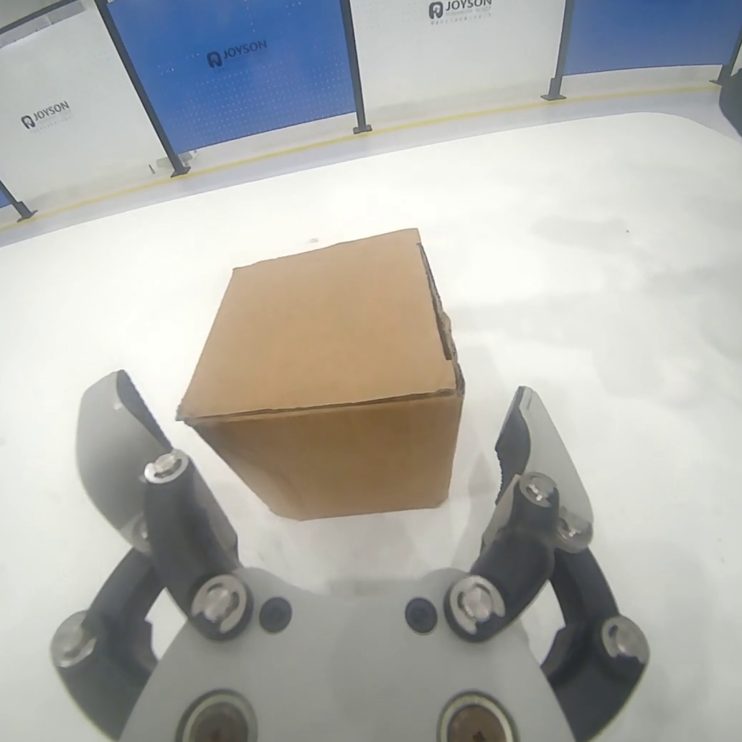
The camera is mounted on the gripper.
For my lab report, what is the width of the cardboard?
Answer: 8.4 centimeters
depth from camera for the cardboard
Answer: 10.0 centimeters
